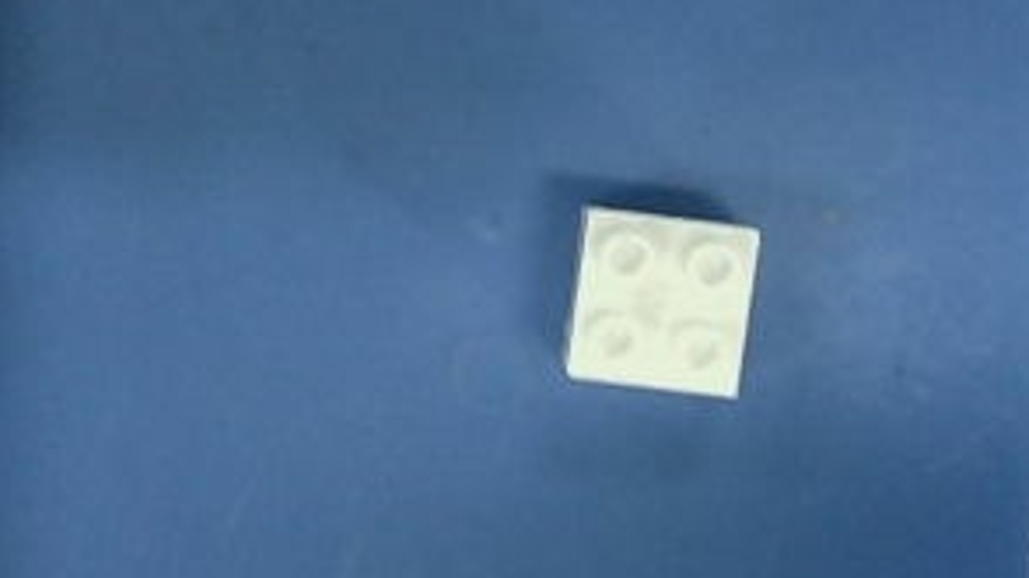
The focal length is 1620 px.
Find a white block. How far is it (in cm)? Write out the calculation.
Position in the image: (663, 296)
Endpoints: (577, 292), (747, 314)
Apparent span = √((747 − 577)² + (314 − 292)²) = 171 px
Physical span ≈ 3.2 cm
Distance = focal length × physical span ÷ apparent span = 1620 × 3.2 ÷ 171 = 30.3 cm
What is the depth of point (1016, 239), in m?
0.319
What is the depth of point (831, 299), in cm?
32.0
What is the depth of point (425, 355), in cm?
32.0
